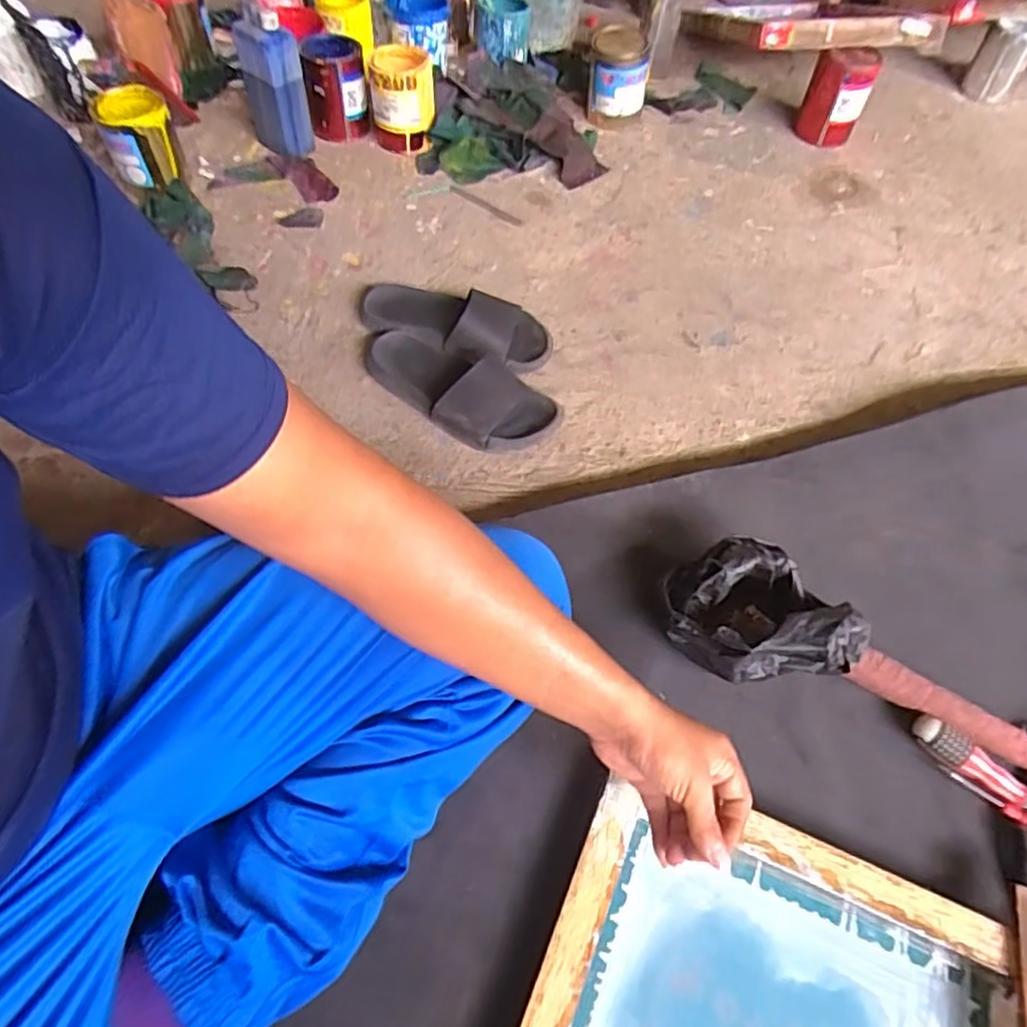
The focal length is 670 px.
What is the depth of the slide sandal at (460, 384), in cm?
90.5
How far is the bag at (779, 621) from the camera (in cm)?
68.4
